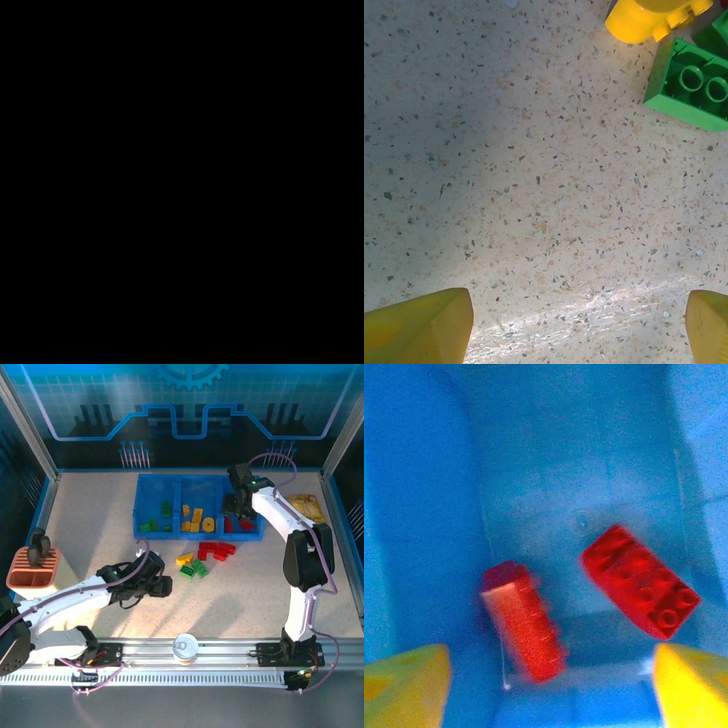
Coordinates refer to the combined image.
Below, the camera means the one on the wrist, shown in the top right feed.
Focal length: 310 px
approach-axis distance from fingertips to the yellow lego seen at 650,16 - 10.4 cm
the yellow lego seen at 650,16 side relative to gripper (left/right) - right
